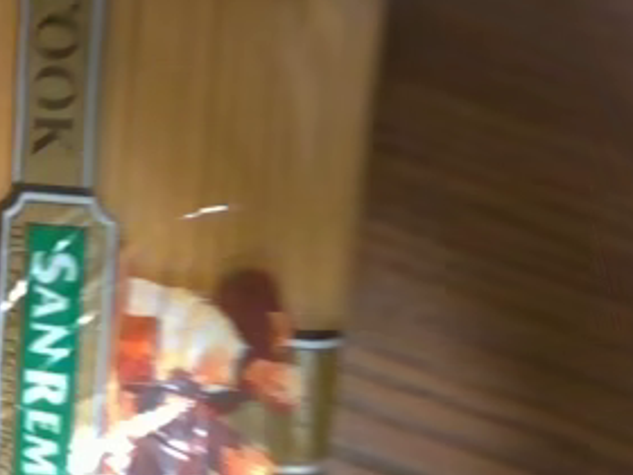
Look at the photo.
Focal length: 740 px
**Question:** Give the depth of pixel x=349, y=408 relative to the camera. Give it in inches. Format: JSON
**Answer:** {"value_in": 7.2}

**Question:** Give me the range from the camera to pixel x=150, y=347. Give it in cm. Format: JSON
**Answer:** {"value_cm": 14.4}

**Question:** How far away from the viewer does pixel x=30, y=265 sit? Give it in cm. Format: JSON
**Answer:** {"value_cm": 14.4}

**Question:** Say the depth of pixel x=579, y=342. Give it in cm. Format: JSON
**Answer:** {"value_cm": 19.0}

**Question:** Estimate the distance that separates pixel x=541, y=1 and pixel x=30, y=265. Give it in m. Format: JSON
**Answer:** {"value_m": 0.130}

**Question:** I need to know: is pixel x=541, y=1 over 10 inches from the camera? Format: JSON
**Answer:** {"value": false}

